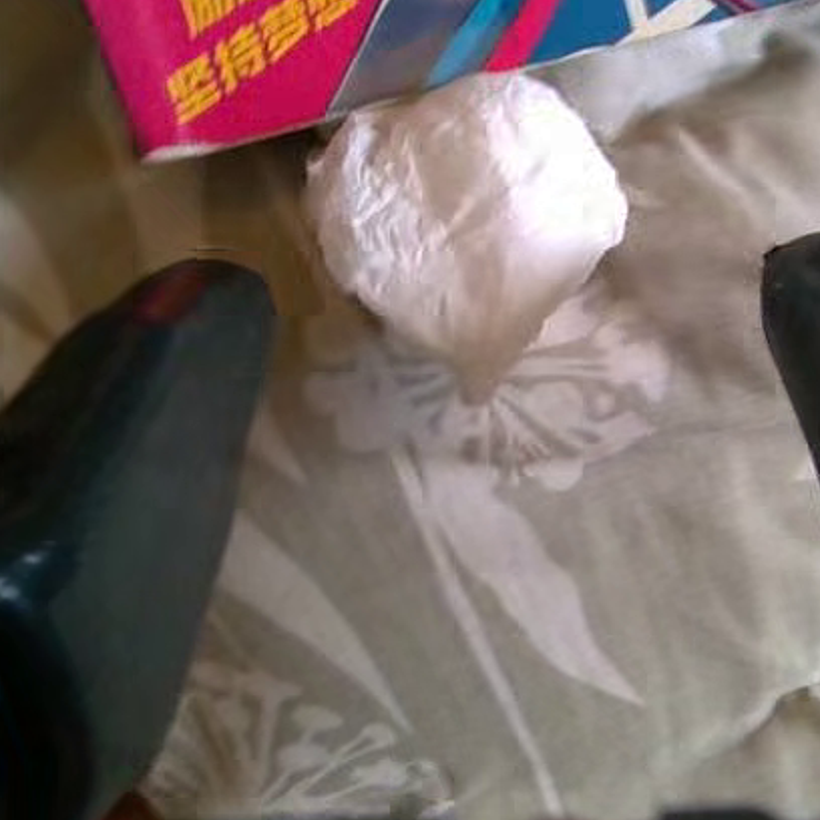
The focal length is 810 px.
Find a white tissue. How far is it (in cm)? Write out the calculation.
Pixel: (467, 206)
Edge pixels: (373, 308), (559, 97)
Apparent span = √((559 - 373)² + (308 - 97)²) = 281 px
Physical span ≈ 3.7 cm
Distance = focal length × physical span / apparent span = 810 × 3.7 / 281 = 10.7 cm
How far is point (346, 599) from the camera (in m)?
0.15
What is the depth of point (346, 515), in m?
0.14
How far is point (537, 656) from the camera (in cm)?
15.3
